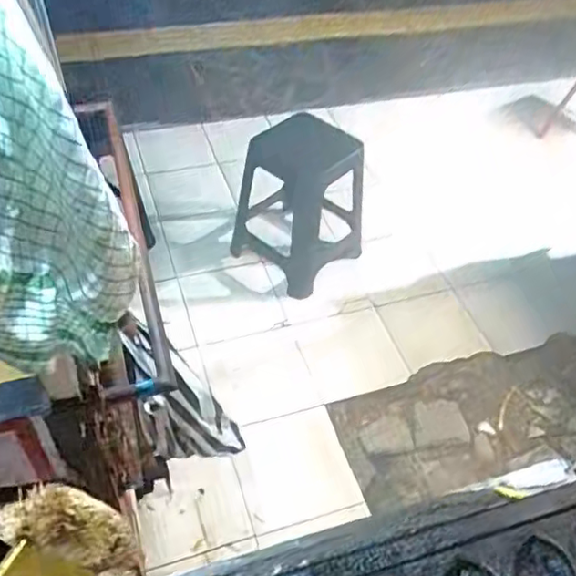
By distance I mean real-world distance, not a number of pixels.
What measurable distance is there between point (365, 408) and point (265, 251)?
604 mm

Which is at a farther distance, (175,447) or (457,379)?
(457,379)

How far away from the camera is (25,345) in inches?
16.50

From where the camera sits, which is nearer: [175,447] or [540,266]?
[175,447]

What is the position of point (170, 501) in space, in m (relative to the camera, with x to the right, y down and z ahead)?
(-0.284, 0.518, 1.441)

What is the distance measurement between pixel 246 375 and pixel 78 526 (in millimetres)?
1349

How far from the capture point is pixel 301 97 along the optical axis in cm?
272.7

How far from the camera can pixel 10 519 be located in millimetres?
406

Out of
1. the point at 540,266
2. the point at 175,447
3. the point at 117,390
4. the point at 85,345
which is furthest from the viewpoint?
the point at 540,266

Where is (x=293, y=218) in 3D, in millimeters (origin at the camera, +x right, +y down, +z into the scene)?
(19, -228, 1949)

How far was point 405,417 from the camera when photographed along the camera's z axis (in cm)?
170.3

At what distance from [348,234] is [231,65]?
1.011 m

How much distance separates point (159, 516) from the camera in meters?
1.425

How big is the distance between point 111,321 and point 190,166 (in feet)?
5.916

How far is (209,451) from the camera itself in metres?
1.247

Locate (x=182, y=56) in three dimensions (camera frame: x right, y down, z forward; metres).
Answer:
(-0.447, -0.981, 2.528)

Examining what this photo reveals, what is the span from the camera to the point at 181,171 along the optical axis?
2152 mm

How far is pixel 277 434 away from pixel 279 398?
203mm

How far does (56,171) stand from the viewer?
14.84 inches

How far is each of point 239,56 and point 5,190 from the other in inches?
91.43

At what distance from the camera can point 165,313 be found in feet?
5.850

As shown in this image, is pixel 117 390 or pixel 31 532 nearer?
pixel 31 532

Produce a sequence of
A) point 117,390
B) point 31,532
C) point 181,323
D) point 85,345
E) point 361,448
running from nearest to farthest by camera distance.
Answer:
point 31,532
point 85,345
point 117,390
point 361,448
point 181,323
